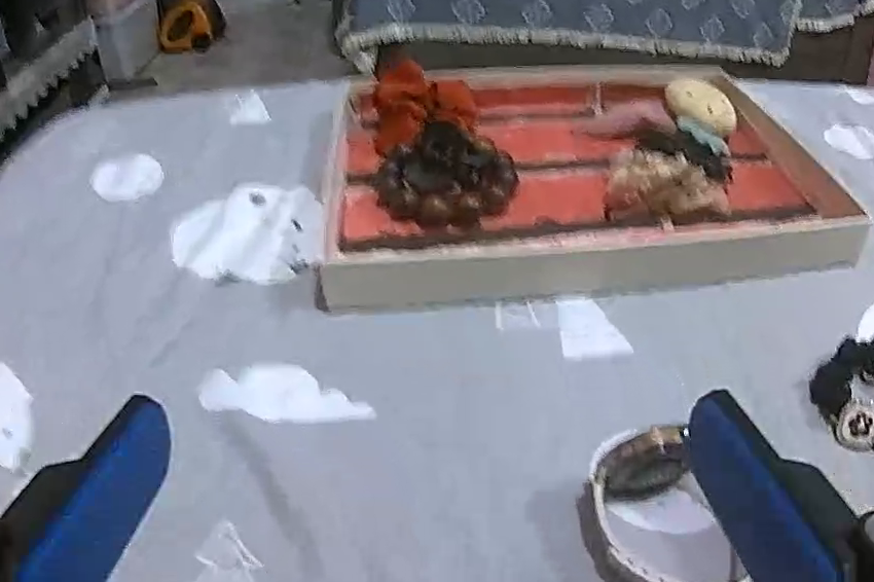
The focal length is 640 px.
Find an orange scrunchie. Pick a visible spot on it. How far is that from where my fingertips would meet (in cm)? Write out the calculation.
Where the fingertips would meet: pixel (424, 375), depth ≈ 13.1 cm
Orange scrunchie: pixel (403, 99), depth ≈ 47.0 cm
Ahead = object depth − fingertip depth = 47.0 − 13.1 = 33.9 cm
Right of the fingertips ≈ -1.6 cm
Down from the fingertips ≈ -11.8 cm
Straight-line distance = √(ahead² + right² + down²) = √(33.9² + (-1.6)² + (-11.8)²) = 35.9 cm
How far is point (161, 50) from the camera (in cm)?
307.8
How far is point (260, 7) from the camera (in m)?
3.554
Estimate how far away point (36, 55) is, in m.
1.913
